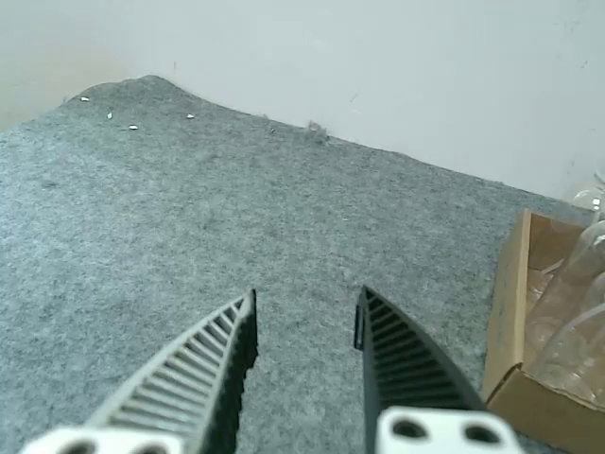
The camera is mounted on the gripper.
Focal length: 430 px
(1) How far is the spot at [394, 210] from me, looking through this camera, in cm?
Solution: 41.5 cm.
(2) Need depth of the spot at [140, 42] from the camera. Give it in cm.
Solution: I'd estimate 58.7 cm.
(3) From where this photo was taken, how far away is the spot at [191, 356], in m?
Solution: Looks like 0.100 m.
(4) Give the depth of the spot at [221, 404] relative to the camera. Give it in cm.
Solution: About 8.9 cm.
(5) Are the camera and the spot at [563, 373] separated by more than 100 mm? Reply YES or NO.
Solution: YES
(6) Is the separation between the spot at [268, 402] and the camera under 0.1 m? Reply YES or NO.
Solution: NO
